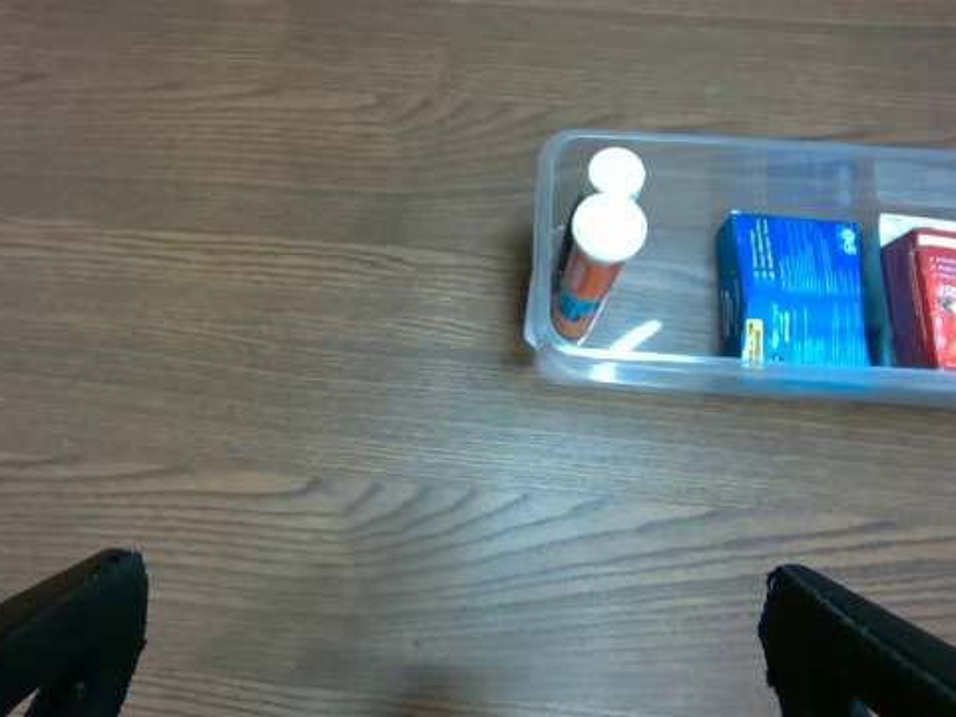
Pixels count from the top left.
- the container at column 845, row 182 depth from viewpoint: 14.9 in
- the white cap at column 612, row 228 - width: 1.3 in
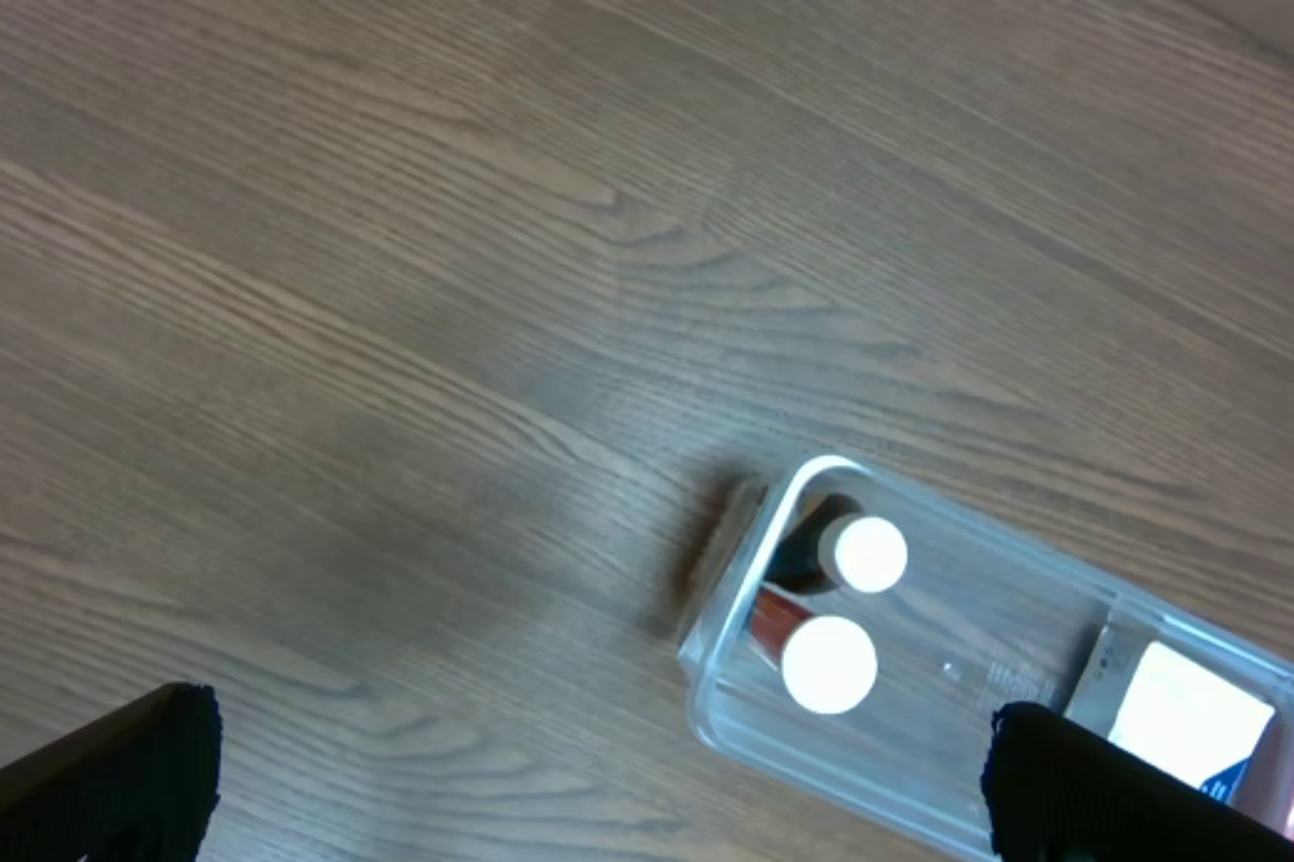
- the container at column 1002, row 622 depth from viewpoint: 17.3 in
